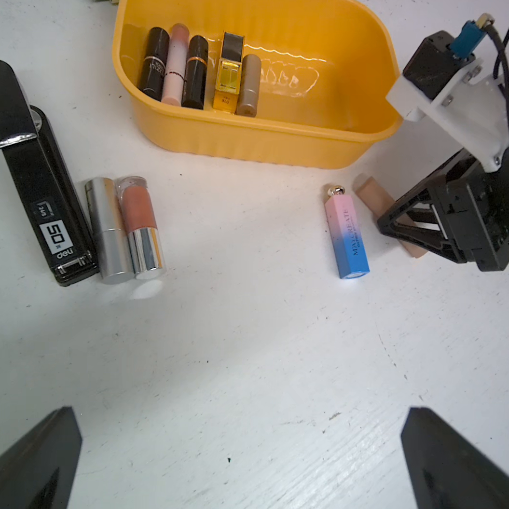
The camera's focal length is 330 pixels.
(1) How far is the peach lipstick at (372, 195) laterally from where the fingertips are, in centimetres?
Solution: right: 11.6 centimetres
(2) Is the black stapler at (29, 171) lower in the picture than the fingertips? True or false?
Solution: false
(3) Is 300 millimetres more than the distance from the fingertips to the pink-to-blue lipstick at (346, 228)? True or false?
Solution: true
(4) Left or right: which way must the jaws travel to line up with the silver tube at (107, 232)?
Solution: left
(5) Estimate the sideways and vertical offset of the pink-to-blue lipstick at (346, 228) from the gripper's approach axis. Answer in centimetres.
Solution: right: 8.3 centimetres; down: 3.1 centimetres
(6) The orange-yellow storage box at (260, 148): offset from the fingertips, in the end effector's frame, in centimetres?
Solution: right: 0.8 centimetres; up: 2.8 centimetres; forward: 22.3 centimetres
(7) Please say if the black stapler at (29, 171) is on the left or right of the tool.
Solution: left
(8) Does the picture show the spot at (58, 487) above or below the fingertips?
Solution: below
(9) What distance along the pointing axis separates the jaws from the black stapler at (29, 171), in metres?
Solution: about 0.148 metres
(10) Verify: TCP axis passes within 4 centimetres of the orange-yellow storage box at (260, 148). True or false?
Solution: true
